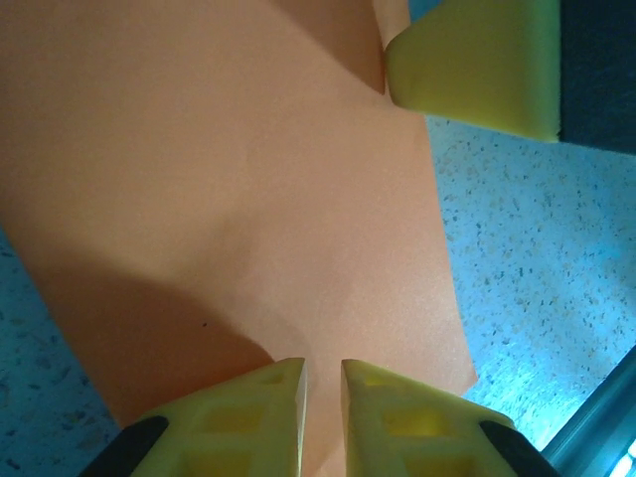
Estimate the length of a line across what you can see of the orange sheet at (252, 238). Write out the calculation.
True span ≈ 12.2 cm
Endpoints: (10, 238), (443, 238)
Span in pixels = 443 - 10 = 433 px
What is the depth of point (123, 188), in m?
0.080
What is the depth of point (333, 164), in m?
0.106
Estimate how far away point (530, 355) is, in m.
0.170
